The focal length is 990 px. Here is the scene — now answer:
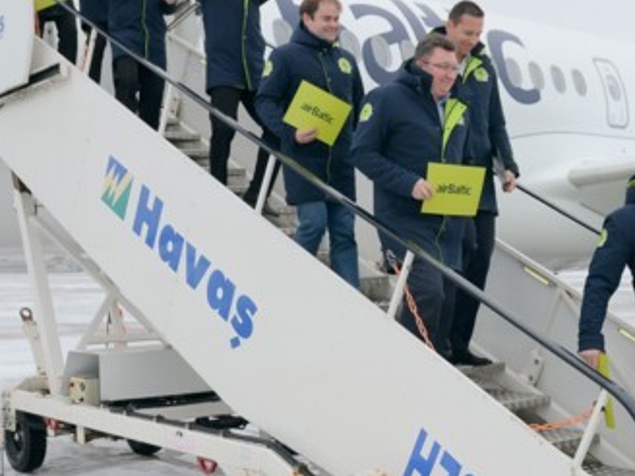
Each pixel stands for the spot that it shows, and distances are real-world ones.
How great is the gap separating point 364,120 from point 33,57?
6.44 ft

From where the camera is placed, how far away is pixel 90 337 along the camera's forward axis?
6.80m

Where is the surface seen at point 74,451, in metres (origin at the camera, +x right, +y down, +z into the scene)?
(-1.71, 1.50, 6.94)

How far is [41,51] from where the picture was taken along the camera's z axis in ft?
17.0

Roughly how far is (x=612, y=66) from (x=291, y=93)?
7.38m

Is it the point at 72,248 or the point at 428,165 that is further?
the point at 72,248

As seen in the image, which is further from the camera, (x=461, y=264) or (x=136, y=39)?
(x=136, y=39)

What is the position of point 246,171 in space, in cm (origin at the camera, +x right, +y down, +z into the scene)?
(-45, -43, 634)

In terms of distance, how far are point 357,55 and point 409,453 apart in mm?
5069

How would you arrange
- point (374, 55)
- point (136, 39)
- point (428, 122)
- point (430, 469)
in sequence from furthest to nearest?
point (374, 55) → point (136, 39) → point (428, 122) → point (430, 469)

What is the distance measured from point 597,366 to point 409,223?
3.39 feet

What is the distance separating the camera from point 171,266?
4.39 m

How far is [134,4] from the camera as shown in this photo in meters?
5.95

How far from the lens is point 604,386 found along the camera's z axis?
309 cm

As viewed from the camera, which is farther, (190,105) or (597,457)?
(190,105)

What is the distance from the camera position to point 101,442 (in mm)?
7340

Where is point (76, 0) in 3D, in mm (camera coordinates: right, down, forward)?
(-1621, -1595, 6652)

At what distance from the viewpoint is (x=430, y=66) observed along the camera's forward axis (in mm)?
4229

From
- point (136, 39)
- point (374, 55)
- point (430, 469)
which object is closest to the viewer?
point (430, 469)

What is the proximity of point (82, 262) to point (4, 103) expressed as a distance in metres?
1.23

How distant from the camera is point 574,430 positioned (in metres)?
4.36

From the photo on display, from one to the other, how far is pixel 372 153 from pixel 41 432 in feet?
10.5

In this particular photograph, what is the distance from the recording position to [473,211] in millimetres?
4045
